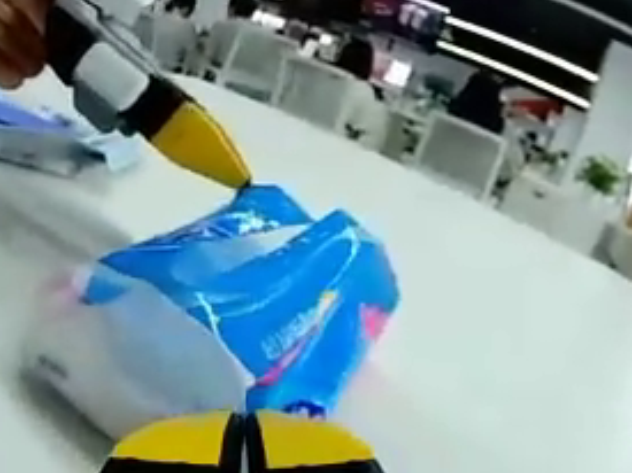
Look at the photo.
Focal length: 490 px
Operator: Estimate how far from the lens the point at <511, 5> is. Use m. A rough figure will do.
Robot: 4.7 m
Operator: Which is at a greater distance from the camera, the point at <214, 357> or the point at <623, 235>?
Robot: the point at <623, 235>
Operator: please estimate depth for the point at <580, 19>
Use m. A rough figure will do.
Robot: 4.7 m
